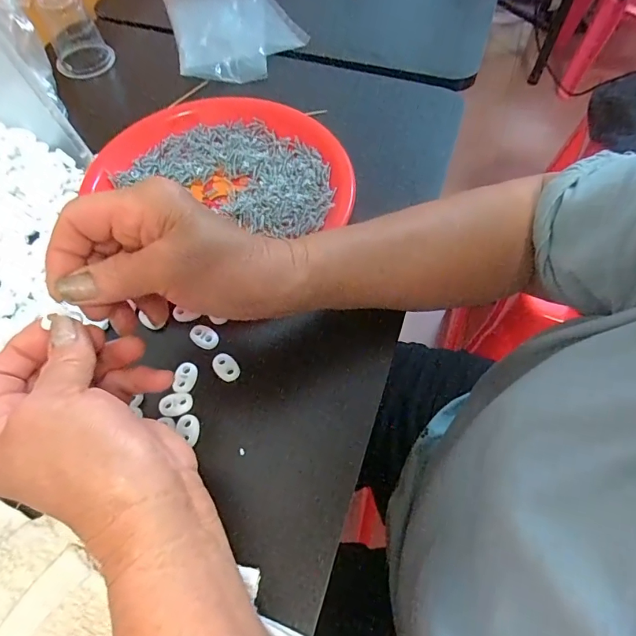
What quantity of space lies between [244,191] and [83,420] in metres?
0.265

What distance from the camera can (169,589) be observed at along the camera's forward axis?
0.555ft

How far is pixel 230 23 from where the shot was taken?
51.9 centimetres

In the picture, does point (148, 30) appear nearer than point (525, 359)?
No

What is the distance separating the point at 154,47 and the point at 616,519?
24.96 inches

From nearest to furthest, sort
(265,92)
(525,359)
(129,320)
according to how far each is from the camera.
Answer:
(129,320), (525,359), (265,92)

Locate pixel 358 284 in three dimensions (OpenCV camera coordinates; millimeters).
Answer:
(25, -21, 273)

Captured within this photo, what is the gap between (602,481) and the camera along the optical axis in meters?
0.200

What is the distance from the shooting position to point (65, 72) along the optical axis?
488mm

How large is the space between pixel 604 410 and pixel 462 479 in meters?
0.113

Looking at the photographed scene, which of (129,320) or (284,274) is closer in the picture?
(284,274)

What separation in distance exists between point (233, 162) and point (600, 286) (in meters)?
0.317

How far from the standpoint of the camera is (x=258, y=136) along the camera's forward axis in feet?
1.393

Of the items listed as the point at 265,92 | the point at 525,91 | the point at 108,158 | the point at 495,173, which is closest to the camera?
the point at 108,158

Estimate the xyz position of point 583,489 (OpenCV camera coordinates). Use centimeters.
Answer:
(12.6, 8.1, 20.6)

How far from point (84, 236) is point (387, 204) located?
42.6cm

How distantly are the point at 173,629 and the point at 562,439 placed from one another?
20.1cm

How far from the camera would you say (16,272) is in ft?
1.108

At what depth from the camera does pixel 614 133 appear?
83.0 centimetres

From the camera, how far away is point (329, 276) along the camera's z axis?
0.260 m

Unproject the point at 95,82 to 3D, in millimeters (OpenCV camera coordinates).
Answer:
(-258, -272, 502)

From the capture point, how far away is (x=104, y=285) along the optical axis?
0.229 m

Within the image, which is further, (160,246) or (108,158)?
(108,158)
